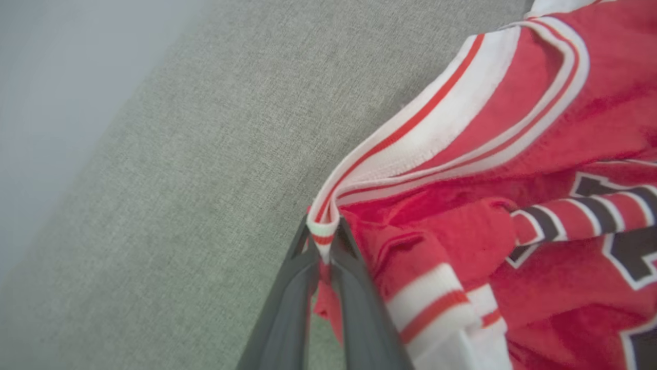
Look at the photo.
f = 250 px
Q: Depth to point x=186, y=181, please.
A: 159 mm
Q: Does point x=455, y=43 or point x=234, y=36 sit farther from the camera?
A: point x=234, y=36
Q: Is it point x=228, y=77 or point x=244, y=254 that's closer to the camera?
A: point x=244, y=254
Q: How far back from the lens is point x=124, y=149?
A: 174 mm
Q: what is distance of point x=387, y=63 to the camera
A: 161 mm
